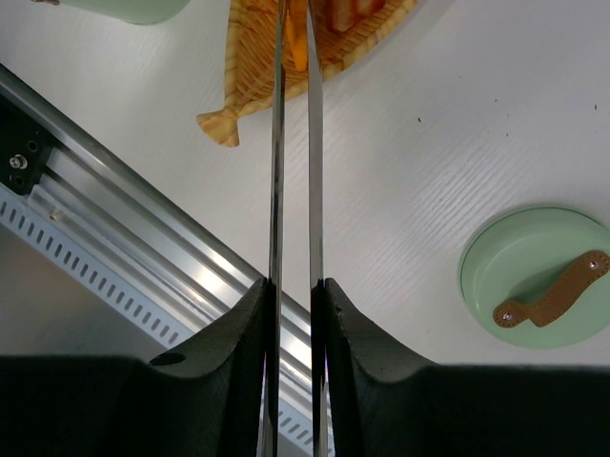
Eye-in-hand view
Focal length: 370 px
Prompt: which one closer to camera, the spot at pixel column 435, row 417 or the spot at pixel column 232, row 34?
Response: The nearer one is the spot at pixel column 435, row 417.

Prompt: Give me the range from the camera to the spot at pixel column 559, row 200. I need it in inches. Round it.
Response: Around 10in.

Prompt: How far are the spot at pixel column 559, row 200 and the spot at pixel column 101, row 318 from each other? I need it in inches. Round it.
Response: Around 17in.

Prompt: Estimate the distance from the camera to the spot at pixel column 101, row 318. I need it in inches. Round it.
Response: 15in.

Prompt: distance from camera to the spot at pixel column 579, row 119? I need it in inches. Round it.
Response: The camera is 9in from the spot at pixel column 579, row 119.

Prompt: Hey, which is nearer the camera, the spot at pixel column 195, row 282 or the spot at pixel column 343, row 158?
Response: That's the spot at pixel column 343, row 158.

